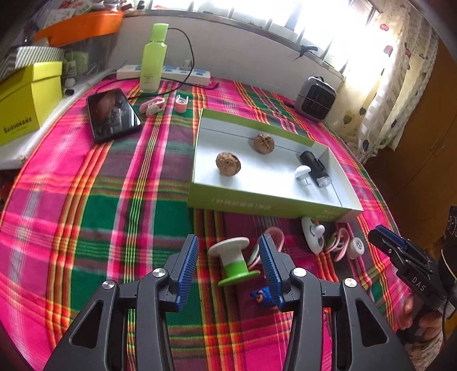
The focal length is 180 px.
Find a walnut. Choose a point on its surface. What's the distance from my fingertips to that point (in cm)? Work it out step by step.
Where the fingertips would meet: pixel (228, 239), depth: about 13.1 cm
Walnut: pixel (229, 165), depth: about 18.7 cm
Forward = object depth - fingertip depth = 18.7 - 13.1 = 5.6 cm
Right of the fingertips: about 0.1 cm
Down from the fingertips: about -6.5 cm
Straight-line distance = sqrt(forward^2 + right^2 + down^2) = sqrt(5.6^2 + 0.1^2 + (-6.5)^2) = 8.6 cm
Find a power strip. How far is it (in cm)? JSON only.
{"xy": [130, 71], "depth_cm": 31.5}
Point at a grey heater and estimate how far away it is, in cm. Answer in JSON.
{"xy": [316, 97], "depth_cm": 41.7}
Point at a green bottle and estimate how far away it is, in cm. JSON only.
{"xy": [154, 52], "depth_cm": 23.0}
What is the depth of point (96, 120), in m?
0.189
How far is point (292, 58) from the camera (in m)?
0.498
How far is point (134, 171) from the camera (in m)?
0.173
